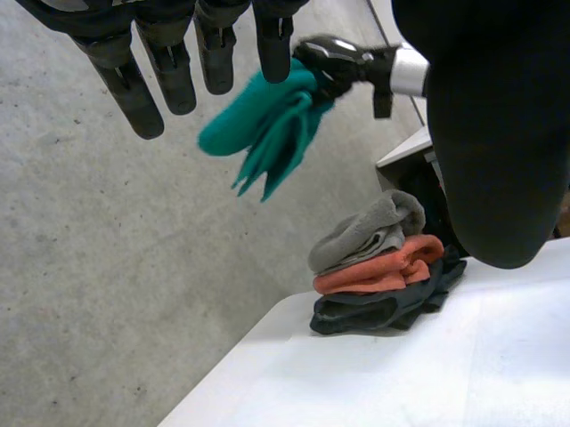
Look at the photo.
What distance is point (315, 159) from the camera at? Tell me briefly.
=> About 133.7 centimeters.
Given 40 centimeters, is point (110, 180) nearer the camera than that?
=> No.
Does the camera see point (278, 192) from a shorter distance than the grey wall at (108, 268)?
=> No.
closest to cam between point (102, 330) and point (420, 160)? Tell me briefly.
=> It looks like point (102, 330) is nearer.
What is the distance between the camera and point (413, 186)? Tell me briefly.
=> 191.2 centimeters from the camera.
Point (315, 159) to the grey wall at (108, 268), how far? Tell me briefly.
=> The distance is about 86.8 centimeters.
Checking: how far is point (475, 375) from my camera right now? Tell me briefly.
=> That's 39.9 centimeters.
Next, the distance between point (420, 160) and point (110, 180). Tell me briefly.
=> Estimated: 159.7 centimeters.
